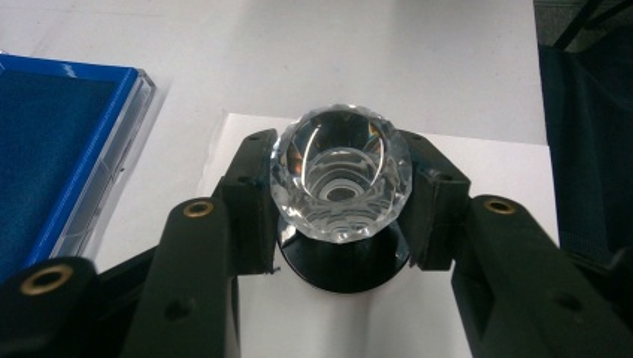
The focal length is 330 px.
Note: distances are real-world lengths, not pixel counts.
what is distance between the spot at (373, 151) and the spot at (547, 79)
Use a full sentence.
The distance from the spot at (373, 151) to the spot at (547, 79) is 17.4 cm.
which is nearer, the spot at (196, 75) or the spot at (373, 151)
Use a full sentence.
Between the spot at (373, 151) and the spot at (196, 75), the nearer to the camera turns out to be the spot at (373, 151).
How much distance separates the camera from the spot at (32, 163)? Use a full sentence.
Relative to the camera, the spot at (32, 163) sits at a depth of 14.4 cm.
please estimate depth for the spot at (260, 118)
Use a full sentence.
From the viewpoint of this photo, the spot at (260, 118) is 16.0 cm away.
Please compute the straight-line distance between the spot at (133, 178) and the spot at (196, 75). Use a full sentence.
The straight-line distance between the spot at (133, 178) and the spot at (196, 75) is 6.4 cm.
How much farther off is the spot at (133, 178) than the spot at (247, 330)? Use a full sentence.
Subtracting the depth of the spot at (247, 330) from that of the spot at (133, 178) gives 3.1 cm.
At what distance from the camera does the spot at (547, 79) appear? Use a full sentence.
Seen from the camera, the spot at (547, 79) lies at a depth of 18.7 cm.
